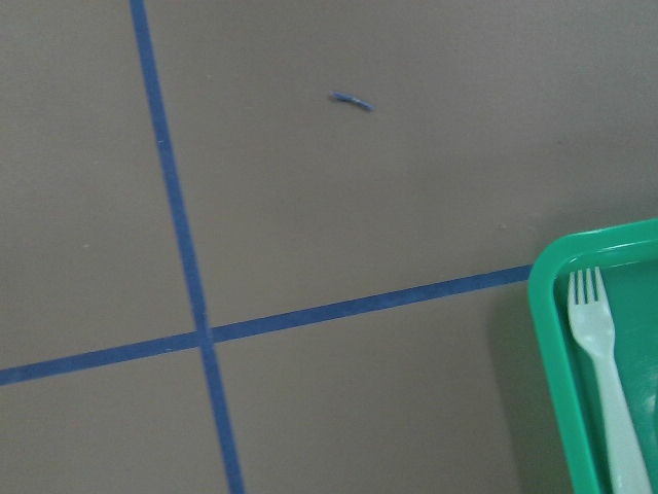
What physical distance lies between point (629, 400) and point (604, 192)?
13.6 centimetres

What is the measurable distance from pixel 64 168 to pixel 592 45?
1.208 feet

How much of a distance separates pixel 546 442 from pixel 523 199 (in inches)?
6.21

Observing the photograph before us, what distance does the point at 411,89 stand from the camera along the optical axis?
0.32m

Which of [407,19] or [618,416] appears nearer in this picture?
[618,416]

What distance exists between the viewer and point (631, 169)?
0.32 m

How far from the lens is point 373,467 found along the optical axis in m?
0.30

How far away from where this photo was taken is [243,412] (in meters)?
0.31

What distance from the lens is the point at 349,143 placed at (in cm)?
32.0

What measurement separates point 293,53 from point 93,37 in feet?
0.45

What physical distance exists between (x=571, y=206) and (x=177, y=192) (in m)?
0.26

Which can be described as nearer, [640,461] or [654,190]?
[640,461]

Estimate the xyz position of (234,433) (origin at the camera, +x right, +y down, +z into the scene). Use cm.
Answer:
(-6.0, 11.8, 30.6)

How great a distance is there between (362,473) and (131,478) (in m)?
0.15

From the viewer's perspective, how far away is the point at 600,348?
0.996 ft

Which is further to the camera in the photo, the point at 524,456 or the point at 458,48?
the point at 458,48

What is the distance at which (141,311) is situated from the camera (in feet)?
1.02

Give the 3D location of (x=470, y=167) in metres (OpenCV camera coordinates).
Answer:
(0.095, -0.055, 0.319)

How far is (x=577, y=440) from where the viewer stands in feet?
0.90

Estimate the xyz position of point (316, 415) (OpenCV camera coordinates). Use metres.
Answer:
(-0.008, 0.107, 0.307)

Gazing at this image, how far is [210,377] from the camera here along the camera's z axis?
30.8 cm
